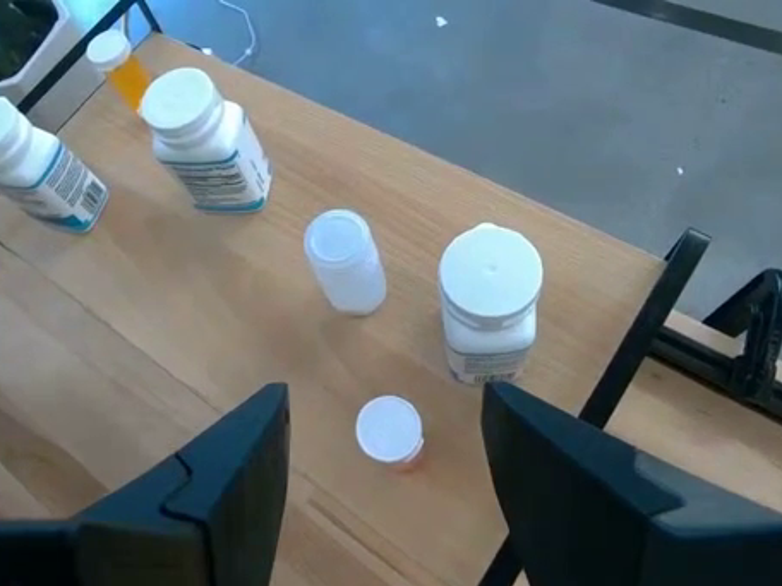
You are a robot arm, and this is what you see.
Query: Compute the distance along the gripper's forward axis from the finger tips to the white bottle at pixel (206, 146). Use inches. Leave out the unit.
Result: 8.0
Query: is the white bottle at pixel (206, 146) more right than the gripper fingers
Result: No
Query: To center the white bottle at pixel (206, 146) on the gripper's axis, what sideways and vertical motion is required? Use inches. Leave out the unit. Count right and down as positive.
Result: [-3.3, -1.4]
